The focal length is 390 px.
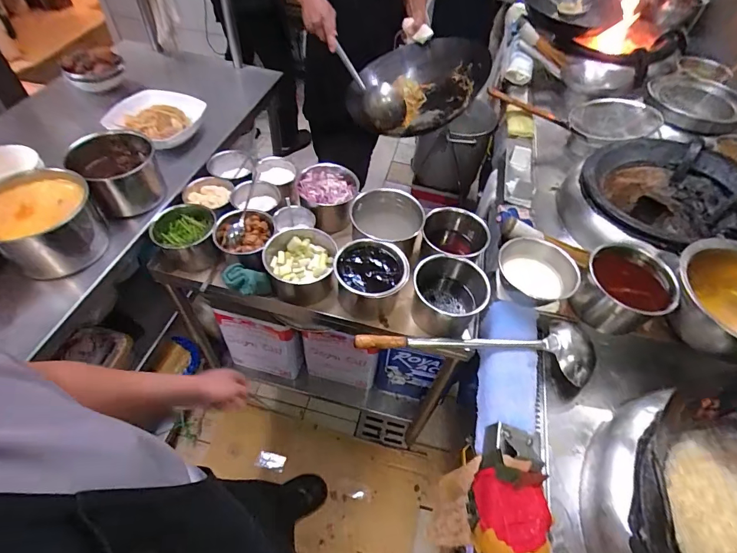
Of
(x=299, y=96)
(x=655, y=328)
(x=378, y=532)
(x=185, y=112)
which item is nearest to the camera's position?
(x=655, y=328)

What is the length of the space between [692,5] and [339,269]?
2123 millimetres

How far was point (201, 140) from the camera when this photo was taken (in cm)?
102.2

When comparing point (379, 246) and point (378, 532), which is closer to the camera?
point (379, 246)

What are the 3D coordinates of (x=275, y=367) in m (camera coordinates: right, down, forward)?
(-0.298, 0.292, 1.254)

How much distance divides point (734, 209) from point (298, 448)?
4.960 ft

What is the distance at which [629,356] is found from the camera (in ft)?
2.85

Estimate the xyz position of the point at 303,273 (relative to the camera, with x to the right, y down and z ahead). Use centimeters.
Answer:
(-14.4, -0.7, 86.6)

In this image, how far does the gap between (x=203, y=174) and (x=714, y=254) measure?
1.17 m

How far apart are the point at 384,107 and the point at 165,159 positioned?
23.95 inches

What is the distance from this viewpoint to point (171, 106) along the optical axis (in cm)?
105.5

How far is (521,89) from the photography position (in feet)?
4.73

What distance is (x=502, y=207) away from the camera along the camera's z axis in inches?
41.18

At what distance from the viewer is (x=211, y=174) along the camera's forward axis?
3.323 feet

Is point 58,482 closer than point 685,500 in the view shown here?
Yes

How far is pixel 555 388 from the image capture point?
2.696ft

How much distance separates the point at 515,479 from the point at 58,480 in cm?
62.9

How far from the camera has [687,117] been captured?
1306 millimetres

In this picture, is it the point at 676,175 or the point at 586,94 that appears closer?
the point at 676,175

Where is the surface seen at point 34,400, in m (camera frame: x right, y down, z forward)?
(-0.193, 0.071, 0.226)

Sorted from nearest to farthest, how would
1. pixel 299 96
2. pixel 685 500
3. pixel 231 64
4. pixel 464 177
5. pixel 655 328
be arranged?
pixel 685 500 < pixel 655 328 < pixel 231 64 < pixel 464 177 < pixel 299 96

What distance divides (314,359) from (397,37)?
105.5cm

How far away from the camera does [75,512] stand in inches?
7.94
